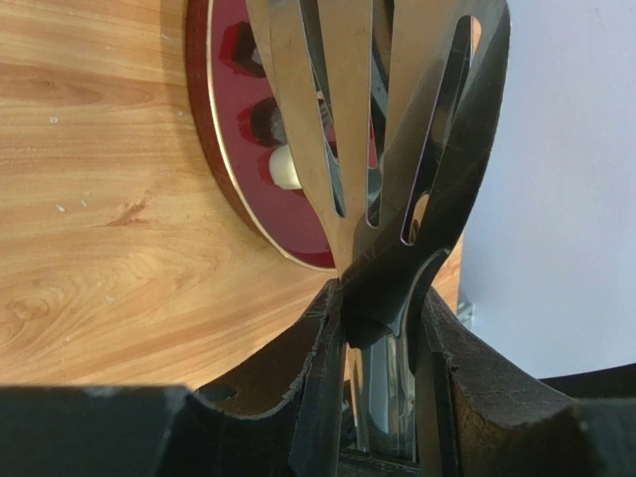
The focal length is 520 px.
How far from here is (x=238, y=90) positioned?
1.071 feet

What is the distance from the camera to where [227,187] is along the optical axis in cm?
31.9

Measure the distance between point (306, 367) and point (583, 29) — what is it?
71.1 cm

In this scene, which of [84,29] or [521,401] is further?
[84,29]

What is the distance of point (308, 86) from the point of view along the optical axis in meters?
0.132

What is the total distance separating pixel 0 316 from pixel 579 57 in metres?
0.681

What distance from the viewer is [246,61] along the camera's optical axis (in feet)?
1.045

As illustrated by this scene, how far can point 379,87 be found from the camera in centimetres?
12.2

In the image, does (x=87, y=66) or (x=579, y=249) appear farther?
(x=579, y=249)

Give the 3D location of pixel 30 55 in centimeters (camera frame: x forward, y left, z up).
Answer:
(23.4, 12.1, 7.8)

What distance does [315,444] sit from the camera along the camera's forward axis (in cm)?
8.1

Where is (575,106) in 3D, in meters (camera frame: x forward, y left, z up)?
(0.650, -0.346, 0.178)

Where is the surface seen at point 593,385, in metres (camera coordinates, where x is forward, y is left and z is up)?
(0.181, -0.103, -0.055)

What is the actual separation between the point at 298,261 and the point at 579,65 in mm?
513

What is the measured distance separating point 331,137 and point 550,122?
63.7 cm

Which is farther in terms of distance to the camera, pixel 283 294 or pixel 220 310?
pixel 283 294

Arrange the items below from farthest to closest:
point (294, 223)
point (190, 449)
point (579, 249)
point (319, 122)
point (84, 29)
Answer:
1. point (579, 249)
2. point (294, 223)
3. point (84, 29)
4. point (319, 122)
5. point (190, 449)

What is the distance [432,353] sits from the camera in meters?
0.096

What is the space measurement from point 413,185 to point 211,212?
0.225m

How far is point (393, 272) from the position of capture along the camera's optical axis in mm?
131

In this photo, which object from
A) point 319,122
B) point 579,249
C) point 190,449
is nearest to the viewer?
point 190,449

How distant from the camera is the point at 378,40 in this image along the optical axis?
0.120 metres

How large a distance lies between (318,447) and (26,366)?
21.6cm
